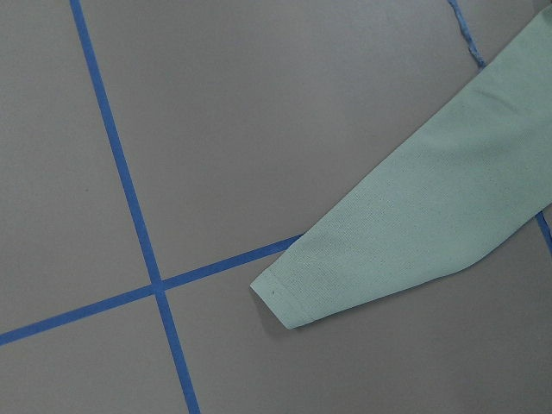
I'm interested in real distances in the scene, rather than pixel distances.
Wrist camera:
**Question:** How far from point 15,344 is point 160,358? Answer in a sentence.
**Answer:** They're about 134 millimeters apart.

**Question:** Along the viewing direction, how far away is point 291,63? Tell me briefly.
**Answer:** About 431 millimeters from the camera.

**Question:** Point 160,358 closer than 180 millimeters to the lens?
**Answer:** no

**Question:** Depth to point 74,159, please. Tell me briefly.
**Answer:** 399 millimeters from the camera.

